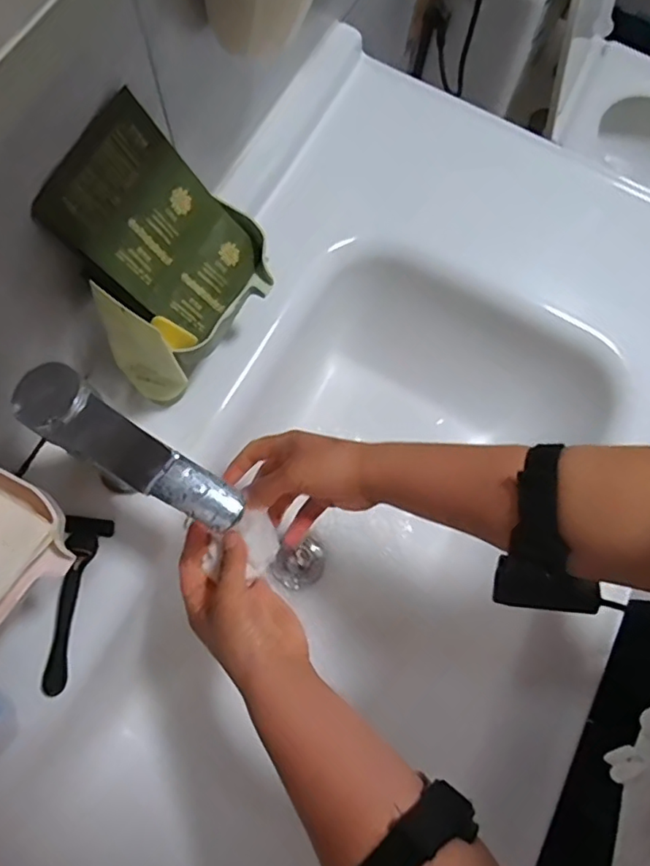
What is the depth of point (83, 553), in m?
0.449
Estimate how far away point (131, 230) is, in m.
0.396
